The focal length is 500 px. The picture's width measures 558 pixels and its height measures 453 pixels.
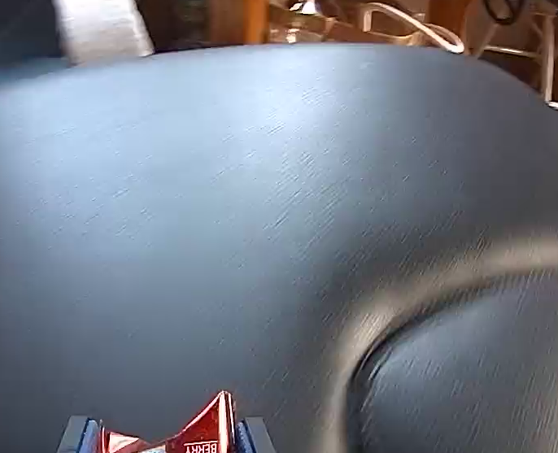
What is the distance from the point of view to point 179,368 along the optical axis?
15.0cm

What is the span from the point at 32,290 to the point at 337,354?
110 millimetres

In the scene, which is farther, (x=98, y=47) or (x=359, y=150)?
(x=98, y=47)

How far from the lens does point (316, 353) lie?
0.16 m

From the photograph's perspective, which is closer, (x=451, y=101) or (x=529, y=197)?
(x=529, y=197)

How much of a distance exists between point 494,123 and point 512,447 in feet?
0.69

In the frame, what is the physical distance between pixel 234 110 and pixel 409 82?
0.12 m

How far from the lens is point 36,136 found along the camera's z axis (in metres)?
0.23

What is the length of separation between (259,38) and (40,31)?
34.3 cm

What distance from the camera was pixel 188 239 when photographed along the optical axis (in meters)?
0.19

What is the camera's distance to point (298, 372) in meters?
0.15

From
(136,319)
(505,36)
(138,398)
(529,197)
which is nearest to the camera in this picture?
(138,398)

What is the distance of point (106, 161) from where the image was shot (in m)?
0.22

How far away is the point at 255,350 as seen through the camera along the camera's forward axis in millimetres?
158

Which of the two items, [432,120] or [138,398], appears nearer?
[138,398]

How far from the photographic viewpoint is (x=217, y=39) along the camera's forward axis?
0.69 m

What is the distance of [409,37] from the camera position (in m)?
0.66

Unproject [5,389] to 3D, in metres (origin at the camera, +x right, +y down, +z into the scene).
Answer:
(-0.085, 0.051, 0.134)

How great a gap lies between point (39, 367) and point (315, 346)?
91mm

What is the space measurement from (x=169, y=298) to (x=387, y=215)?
0.10 metres

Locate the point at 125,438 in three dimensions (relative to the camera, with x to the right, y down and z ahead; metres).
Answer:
(-0.037, 0.053, 0.112)

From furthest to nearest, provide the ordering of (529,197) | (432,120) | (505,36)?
1. (505,36)
2. (432,120)
3. (529,197)

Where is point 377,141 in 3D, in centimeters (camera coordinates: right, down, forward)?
(5.2, -4.4, 25.5)
